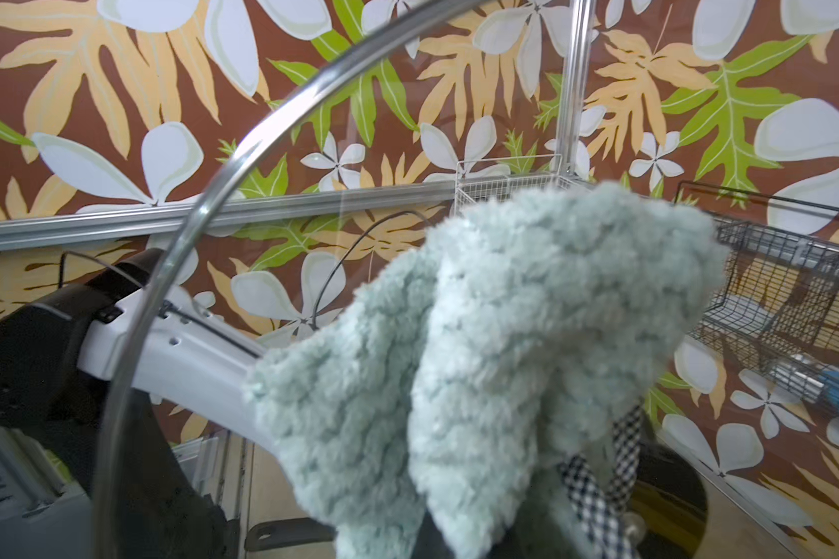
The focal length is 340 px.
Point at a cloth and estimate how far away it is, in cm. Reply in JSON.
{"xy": [512, 333], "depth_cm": 6.3}
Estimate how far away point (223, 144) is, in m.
0.496
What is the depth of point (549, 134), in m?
0.757
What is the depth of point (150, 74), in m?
0.435
